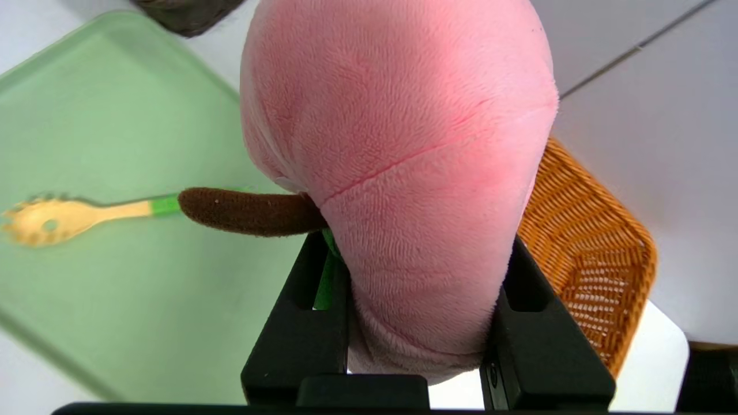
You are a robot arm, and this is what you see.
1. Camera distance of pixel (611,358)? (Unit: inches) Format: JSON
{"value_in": 13.8}
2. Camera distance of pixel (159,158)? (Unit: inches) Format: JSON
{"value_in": 13.6}
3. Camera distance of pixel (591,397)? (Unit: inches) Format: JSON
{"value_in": 2.4}
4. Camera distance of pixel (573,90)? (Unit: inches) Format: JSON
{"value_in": 13.6}
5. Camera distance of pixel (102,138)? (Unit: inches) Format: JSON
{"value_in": 13.1}
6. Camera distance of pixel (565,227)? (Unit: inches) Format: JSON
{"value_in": 17.5}
